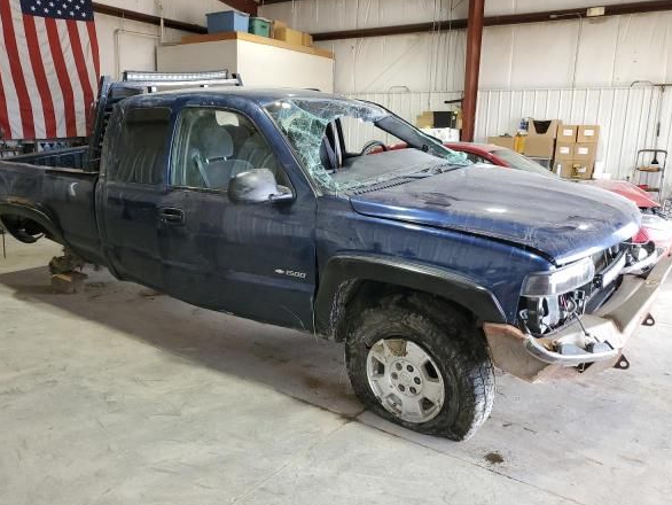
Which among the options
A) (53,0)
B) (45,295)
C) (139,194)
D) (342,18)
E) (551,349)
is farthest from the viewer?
(342,18)

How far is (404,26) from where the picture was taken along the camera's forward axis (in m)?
12.5

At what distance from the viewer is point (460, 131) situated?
39.0 ft

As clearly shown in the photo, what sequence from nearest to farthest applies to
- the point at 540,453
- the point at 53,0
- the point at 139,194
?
the point at 540,453
the point at 139,194
the point at 53,0

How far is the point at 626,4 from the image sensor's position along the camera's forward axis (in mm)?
10102

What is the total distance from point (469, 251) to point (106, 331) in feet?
9.86

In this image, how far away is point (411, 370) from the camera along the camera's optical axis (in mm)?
2711

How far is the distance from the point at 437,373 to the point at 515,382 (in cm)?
103

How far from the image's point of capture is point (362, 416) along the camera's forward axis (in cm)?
298

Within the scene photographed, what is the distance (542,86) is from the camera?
11247 mm

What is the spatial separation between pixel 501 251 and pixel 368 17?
12.2 meters

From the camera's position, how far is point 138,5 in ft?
39.5

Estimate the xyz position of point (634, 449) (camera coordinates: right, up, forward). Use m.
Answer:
(1.46, -0.96, 2.73)

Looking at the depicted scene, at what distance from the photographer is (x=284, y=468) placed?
2.53 m

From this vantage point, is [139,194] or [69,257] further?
[69,257]

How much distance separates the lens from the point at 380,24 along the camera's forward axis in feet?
42.5

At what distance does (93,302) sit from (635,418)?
4167 mm

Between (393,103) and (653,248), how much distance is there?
10.6m

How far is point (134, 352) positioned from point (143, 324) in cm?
57

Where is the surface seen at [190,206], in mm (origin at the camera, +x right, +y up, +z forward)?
(-844, 270, 3188)

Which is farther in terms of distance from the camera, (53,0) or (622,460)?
(53,0)

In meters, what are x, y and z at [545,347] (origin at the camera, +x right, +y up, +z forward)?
(0.85, -0.38, 2.26)

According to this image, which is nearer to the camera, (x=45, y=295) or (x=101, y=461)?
(x=101, y=461)
